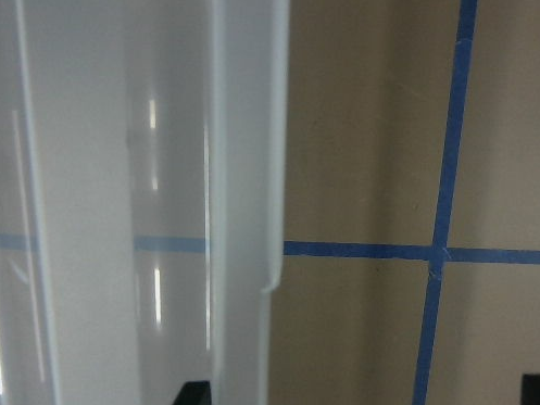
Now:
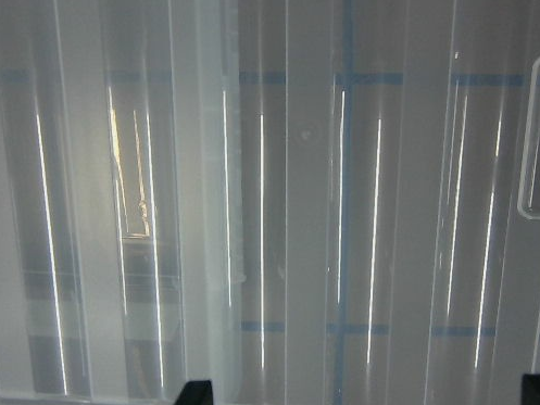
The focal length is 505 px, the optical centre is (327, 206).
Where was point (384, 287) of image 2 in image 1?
out of view
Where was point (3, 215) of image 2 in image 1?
out of view
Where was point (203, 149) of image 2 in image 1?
out of view
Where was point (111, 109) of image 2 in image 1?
out of view
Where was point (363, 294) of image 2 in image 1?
out of view
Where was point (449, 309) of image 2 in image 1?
out of view
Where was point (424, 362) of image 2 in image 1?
out of view
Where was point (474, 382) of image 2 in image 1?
out of view
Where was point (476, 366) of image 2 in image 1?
out of view
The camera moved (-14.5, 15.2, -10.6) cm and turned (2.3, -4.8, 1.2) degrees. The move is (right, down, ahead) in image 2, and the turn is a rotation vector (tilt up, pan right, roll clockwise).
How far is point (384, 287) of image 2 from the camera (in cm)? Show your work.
Same point in image 1: out of view, so can't triangulate
Depth by eye ≈ 48.8 cm
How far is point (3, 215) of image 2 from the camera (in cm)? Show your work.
Same point in image 1: out of view, so can't triangulate
Depth by eye ≈ 46.8 cm
